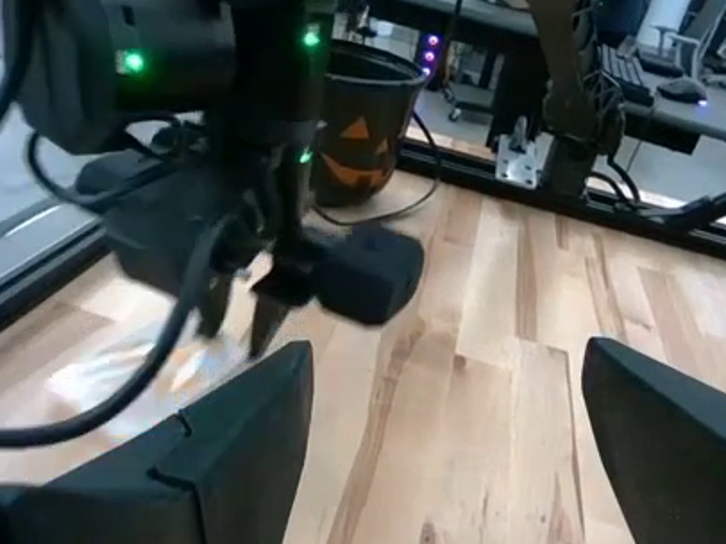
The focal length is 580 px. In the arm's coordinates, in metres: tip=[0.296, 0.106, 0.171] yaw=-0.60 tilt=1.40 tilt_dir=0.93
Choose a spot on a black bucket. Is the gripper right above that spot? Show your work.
Black bucket: at (372, 83)
Where the gripper would land: below the image
Offset right in the image ≈ -0.024 m
Offset up in the image ≈ 0.425 m
Image right, in the arm's axes = (cos(yaw), sin(yaw)) = (cos(-0.60), sin(-0.60)) = (0.825, -0.565)
Image up, in the arm's axes = (-sin(yaw), cos(yaw)) = (0.565, 0.825)
Move = offset right · image right + offset up · image up = -0.024 · (0.825, -0.565) + 0.425 · (0.565, 0.825) = (0.220, 0.364) m
Target = tip + move = (0.296, 0.106) + (0.220, 0.364) = (0.516, 0.470) m
Distance to move = √(0.220² + 0.364²) = 0.425 m
Lined up (within 0.02 m)? 0.425 ≥ 0.02, so no
